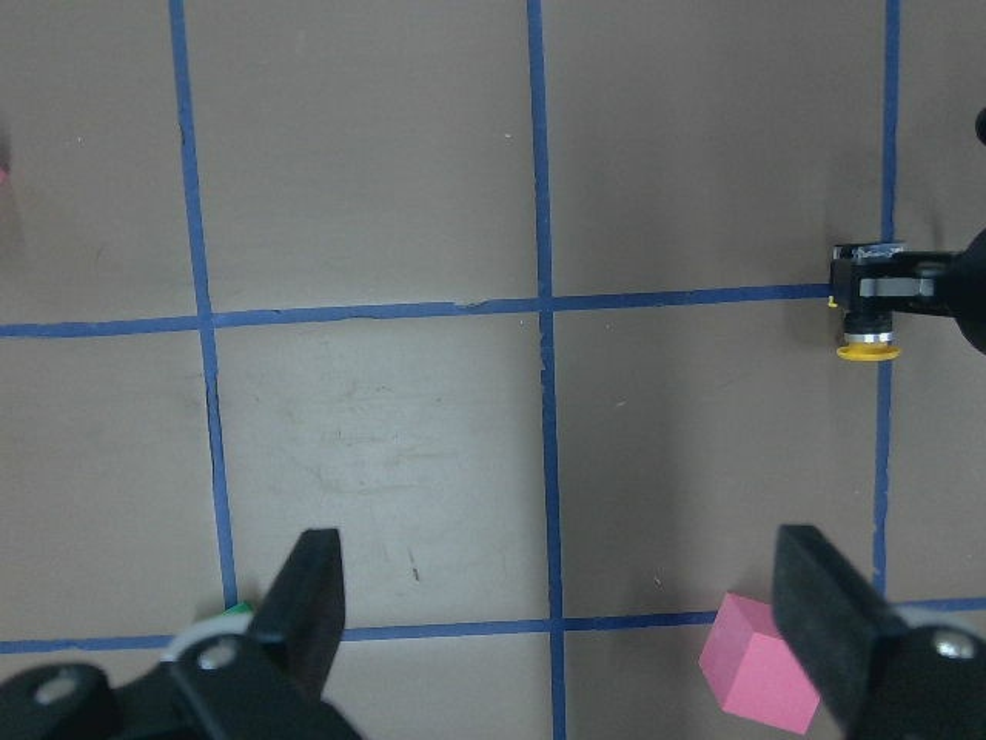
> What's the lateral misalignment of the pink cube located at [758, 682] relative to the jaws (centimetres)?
Right: 14.8 cm
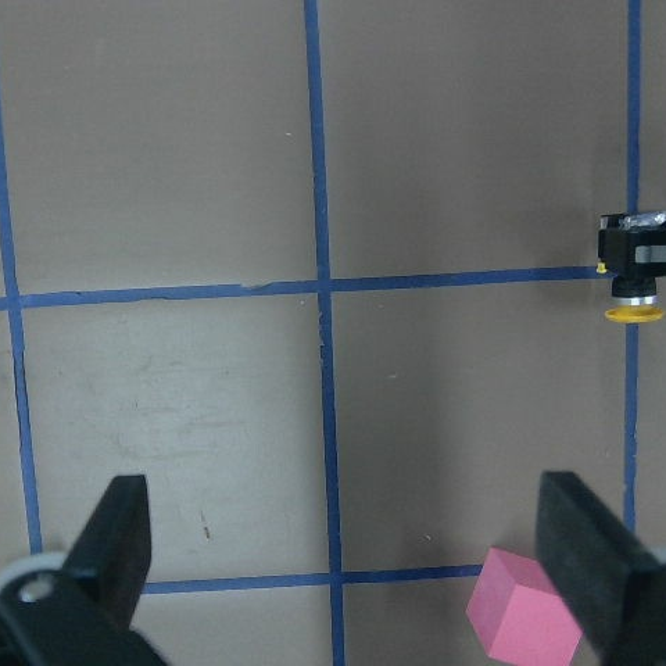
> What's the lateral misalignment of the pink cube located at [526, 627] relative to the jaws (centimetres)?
Right: 14.7 cm
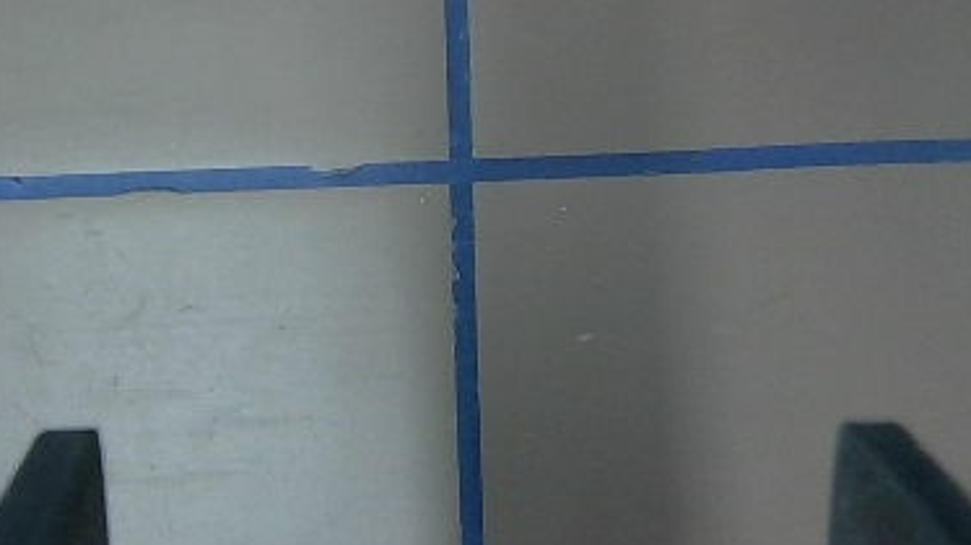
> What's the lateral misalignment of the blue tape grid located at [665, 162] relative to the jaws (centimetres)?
Right: 10.1 cm
